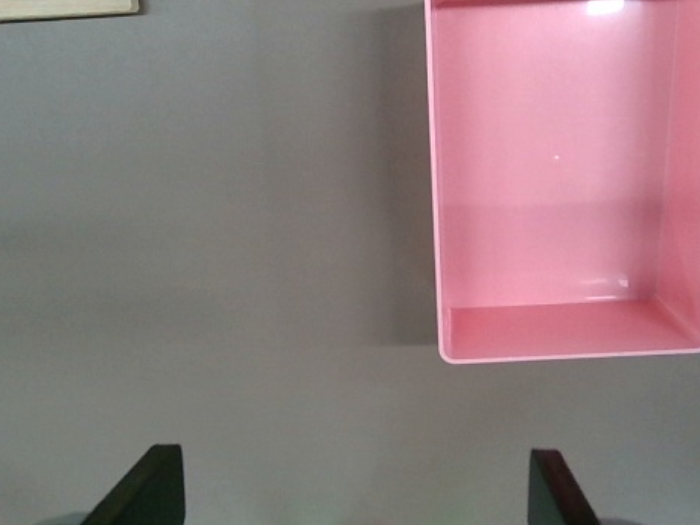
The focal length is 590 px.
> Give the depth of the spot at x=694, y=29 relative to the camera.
47.4 cm.
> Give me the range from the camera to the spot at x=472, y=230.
57.9 cm.
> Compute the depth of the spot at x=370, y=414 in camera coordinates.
65.9 cm.
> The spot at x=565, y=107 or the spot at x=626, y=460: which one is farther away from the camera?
The spot at x=626, y=460.
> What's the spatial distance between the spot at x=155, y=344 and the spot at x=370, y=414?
24.5 cm.
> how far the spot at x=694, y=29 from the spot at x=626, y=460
46.0 cm.
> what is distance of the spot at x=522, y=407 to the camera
63.8 cm.
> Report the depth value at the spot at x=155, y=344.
65.5 cm.
